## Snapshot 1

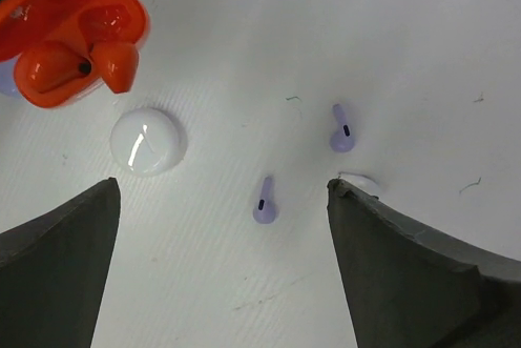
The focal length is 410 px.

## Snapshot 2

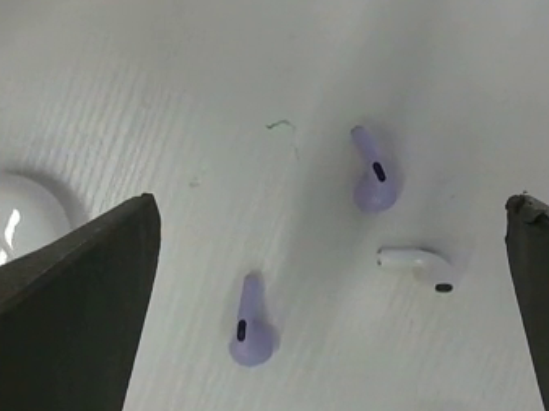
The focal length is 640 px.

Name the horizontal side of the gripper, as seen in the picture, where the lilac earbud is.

right

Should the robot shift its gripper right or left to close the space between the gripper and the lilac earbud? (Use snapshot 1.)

right

